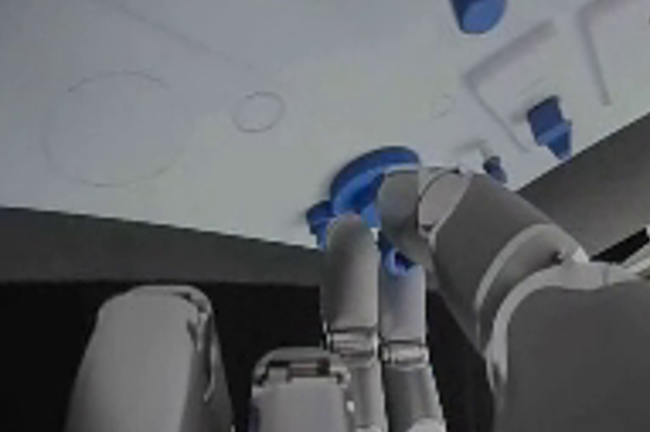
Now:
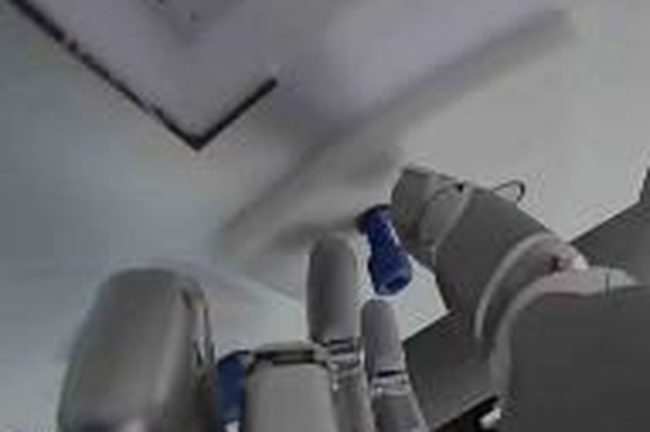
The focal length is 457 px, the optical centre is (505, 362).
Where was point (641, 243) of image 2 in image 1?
out of view
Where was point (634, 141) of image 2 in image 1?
out of view
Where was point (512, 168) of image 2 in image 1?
out of view
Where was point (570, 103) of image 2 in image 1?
out of view
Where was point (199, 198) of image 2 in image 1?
out of view
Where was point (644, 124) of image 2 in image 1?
out of view
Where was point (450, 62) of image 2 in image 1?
out of view
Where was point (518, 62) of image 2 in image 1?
out of view
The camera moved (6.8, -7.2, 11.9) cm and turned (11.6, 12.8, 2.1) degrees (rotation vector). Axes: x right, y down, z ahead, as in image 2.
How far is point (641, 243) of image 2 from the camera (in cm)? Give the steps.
Same point in image 1: out of view, so can't triangulate
Estimated depth ≈ 35.8 cm
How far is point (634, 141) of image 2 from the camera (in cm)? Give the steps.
Same point in image 1: out of view, so can't triangulate
Estimated depth ≈ 19.2 cm
